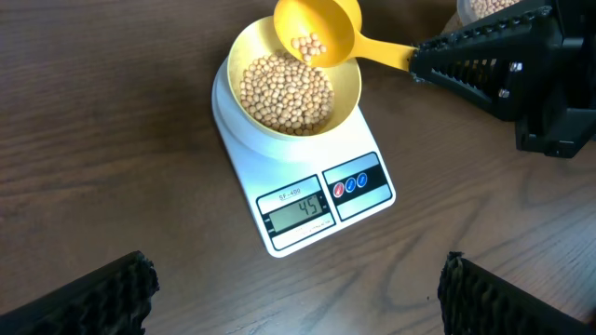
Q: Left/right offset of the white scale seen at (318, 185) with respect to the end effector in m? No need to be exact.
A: 0.02 to the right
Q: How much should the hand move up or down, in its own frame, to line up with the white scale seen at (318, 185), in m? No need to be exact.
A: 0.08 down
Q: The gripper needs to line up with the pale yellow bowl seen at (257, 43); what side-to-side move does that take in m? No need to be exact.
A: 0.04 to the left
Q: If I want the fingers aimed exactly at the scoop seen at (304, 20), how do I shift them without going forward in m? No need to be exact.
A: 0.00 to the right; 0.07 up
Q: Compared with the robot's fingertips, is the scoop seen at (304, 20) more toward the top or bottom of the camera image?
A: top
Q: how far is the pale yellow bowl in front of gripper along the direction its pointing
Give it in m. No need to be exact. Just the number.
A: 0.23
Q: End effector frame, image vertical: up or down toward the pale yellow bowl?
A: up
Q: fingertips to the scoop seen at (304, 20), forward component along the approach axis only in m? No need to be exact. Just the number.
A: 0.21
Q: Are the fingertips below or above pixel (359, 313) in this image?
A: above
